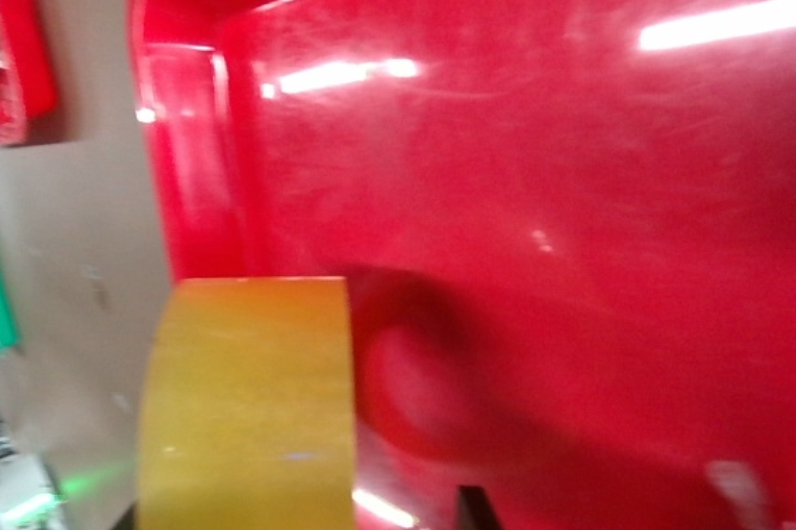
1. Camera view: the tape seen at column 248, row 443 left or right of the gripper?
Left
